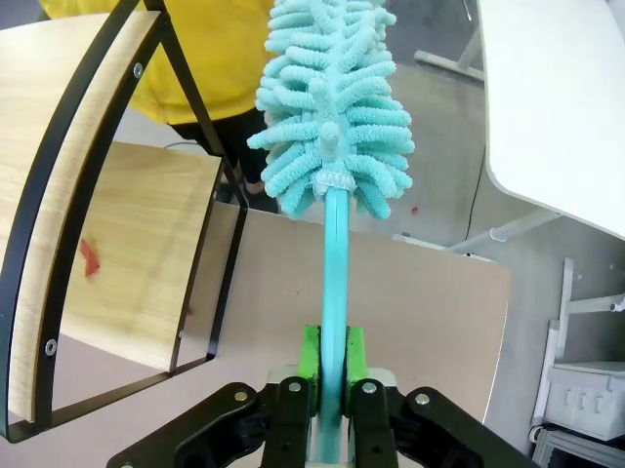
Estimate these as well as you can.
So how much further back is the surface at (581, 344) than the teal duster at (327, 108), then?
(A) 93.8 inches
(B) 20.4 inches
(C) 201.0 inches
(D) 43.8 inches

D

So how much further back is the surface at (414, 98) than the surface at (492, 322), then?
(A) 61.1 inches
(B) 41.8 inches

B

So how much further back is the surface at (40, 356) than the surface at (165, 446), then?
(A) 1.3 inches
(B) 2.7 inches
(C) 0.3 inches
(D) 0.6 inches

A

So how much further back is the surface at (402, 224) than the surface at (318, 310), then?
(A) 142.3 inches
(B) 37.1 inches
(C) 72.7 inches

B

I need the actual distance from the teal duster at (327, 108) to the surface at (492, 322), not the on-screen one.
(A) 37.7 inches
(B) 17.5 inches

B

